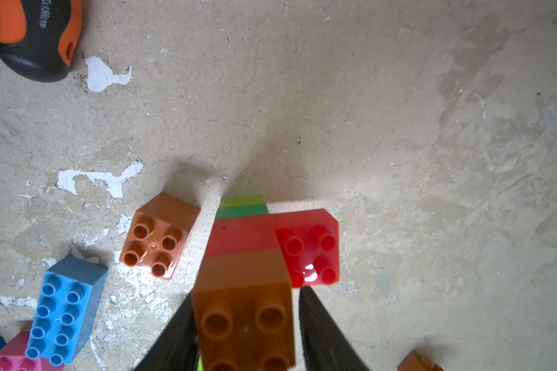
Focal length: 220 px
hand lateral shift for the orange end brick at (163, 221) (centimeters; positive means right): -5
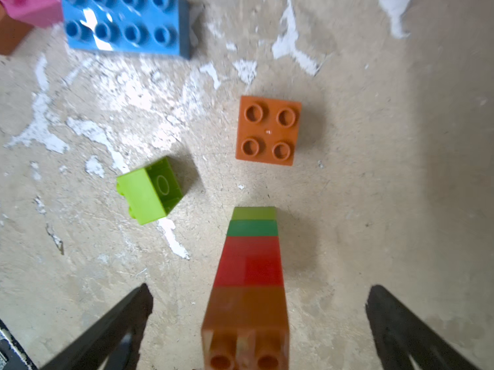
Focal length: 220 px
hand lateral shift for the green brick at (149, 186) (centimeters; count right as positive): -7
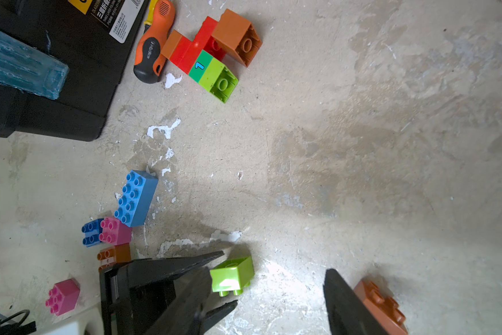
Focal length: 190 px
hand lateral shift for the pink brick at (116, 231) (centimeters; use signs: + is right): -20
